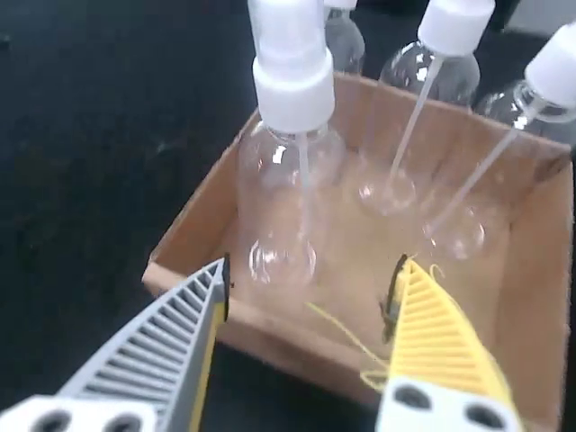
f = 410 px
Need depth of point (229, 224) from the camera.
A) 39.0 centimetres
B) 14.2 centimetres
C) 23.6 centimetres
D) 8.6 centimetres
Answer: C) 23.6 centimetres
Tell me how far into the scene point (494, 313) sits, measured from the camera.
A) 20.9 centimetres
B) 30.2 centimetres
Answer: A) 20.9 centimetres
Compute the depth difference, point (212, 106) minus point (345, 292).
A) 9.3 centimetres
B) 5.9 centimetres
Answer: A) 9.3 centimetres
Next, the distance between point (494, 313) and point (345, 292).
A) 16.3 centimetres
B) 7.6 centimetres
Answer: B) 7.6 centimetres
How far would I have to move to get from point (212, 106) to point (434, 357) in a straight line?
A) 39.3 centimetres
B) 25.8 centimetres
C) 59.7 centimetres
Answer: B) 25.8 centimetres
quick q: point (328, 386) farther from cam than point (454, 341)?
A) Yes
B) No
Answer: A) Yes
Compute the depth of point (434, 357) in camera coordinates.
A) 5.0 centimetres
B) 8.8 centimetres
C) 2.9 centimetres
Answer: B) 8.8 centimetres
